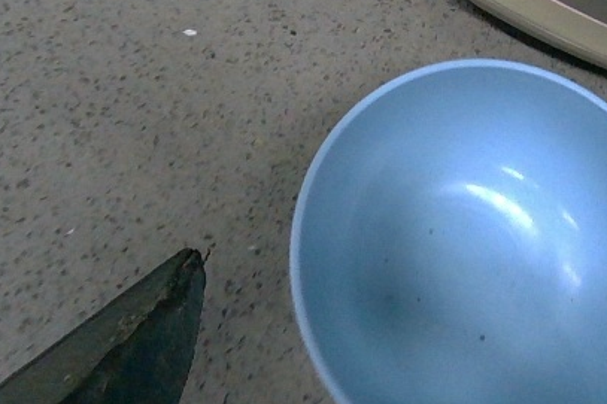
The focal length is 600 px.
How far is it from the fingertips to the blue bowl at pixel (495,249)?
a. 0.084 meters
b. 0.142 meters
b.
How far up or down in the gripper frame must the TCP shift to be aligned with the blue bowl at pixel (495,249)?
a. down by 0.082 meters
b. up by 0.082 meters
a.
